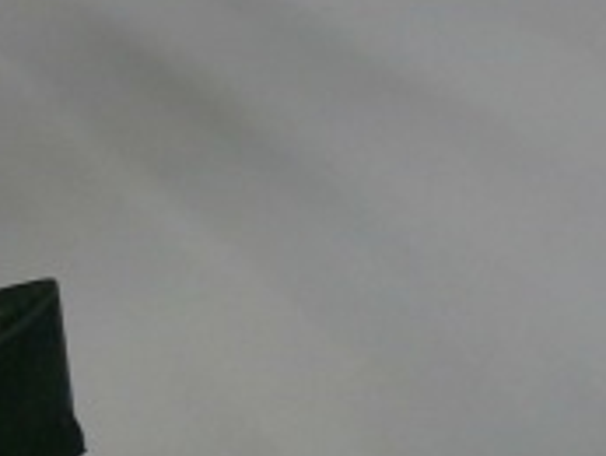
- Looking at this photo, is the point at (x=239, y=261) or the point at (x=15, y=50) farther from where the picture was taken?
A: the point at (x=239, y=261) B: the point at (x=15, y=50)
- B: the point at (x=15, y=50)
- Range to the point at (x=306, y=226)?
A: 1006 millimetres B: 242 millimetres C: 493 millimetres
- B: 242 millimetres
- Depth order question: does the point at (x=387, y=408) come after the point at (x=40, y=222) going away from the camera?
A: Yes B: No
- B: No
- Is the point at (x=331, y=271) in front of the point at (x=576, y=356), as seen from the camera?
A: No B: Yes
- A: No
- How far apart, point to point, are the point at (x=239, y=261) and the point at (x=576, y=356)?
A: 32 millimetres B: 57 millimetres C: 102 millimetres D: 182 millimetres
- C: 102 millimetres
